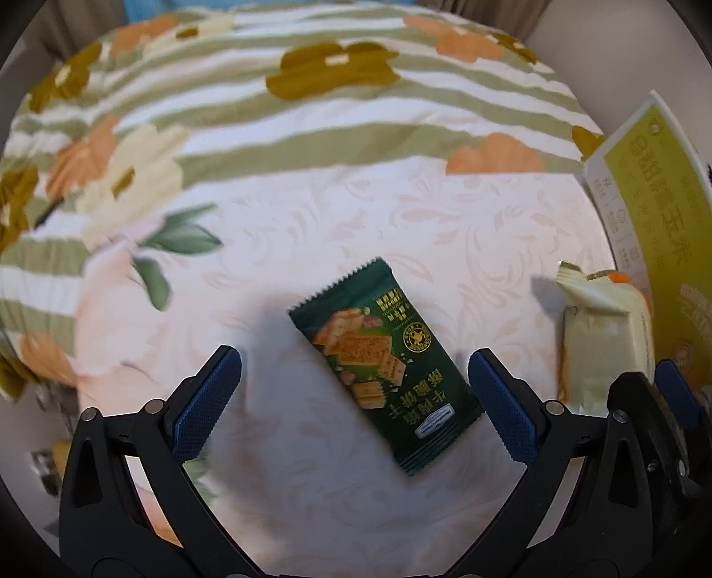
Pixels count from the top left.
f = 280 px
Find the true width of the dark green cracker packet. No need to be exact. approximately 5 cm
depth check: the floral striped duvet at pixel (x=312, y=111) vs the dark green cracker packet, which is farther the floral striped duvet
Say how far the floral striped duvet is from the dark green cracker packet at pixel (x=382, y=364). No need to be exact. approximately 42 cm
